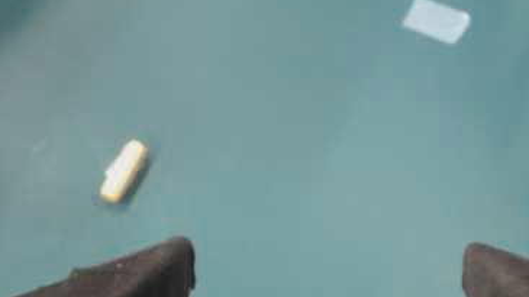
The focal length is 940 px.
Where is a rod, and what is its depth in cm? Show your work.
Pixel: (122, 171)
Edge pixels: (106, 202), (144, 144)
Apparent size = √((144 - 106)² + (202 - 144)²) = 69 px
Real size ≈ 2.8 cm
Distance from the camera = focal length · real size / apparent size = 940 · 2.8 / 69 = 38.1 cm
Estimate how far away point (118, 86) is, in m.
0.379
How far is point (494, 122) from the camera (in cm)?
41.8
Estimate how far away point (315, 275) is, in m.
0.374
